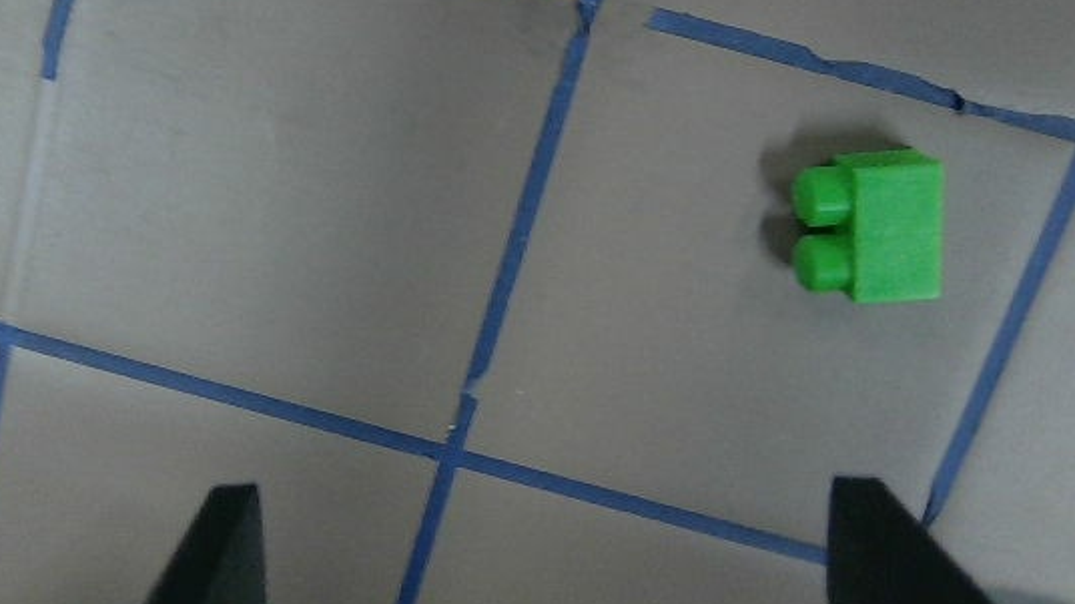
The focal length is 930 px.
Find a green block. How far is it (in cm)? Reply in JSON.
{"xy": [875, 205], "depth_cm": 40.6}
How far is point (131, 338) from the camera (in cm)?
47.9
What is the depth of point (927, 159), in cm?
41.2
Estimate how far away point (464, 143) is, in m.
0.45
